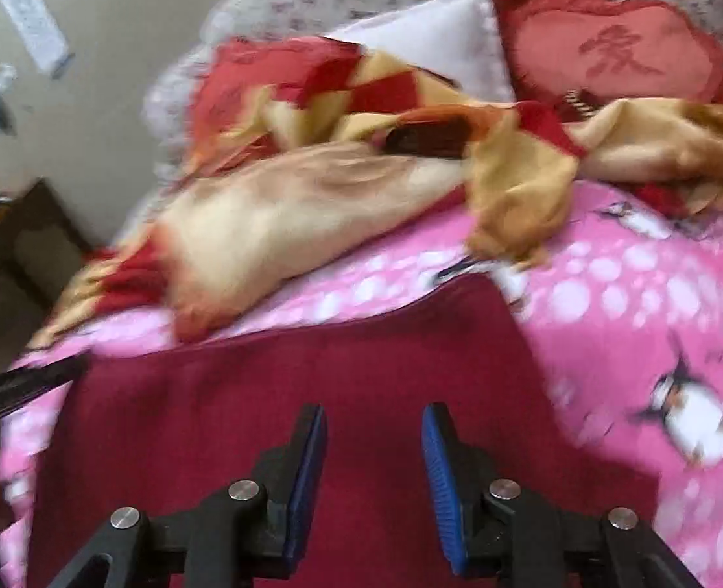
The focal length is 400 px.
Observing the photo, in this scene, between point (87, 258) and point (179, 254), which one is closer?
point (179, 254)

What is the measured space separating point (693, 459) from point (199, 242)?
0.31m

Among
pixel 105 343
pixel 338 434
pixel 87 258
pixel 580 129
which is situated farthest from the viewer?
pixel 87 258

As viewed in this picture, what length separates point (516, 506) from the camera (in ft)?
0.22

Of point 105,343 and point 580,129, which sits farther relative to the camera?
point 105,343

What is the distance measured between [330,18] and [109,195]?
4.060ft

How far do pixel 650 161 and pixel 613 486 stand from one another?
0.798ft

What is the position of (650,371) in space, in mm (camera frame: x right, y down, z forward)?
(126, 33, 139)

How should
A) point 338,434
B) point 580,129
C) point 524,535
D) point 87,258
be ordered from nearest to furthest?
point 524,535, point 338,434, point 580,129, point 87,258

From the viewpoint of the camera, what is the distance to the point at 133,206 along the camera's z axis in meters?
1.41

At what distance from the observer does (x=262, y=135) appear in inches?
15.80

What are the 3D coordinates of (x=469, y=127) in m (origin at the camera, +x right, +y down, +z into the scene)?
(0.068, -0.106, 0.232)

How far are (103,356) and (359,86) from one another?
34.2 cm

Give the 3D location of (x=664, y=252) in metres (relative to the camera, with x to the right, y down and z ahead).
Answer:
(0.166, -0.025, 0.173)

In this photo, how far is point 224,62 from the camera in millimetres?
656

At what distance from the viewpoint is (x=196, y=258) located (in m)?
0.26

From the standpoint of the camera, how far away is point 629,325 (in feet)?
0.50

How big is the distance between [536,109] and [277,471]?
275mm

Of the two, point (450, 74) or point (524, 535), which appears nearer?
point (524, 535)

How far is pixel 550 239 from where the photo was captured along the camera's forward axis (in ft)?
0.68

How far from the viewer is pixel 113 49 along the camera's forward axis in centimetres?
95.2

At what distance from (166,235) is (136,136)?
1163 mm

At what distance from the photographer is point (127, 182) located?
1.33 m
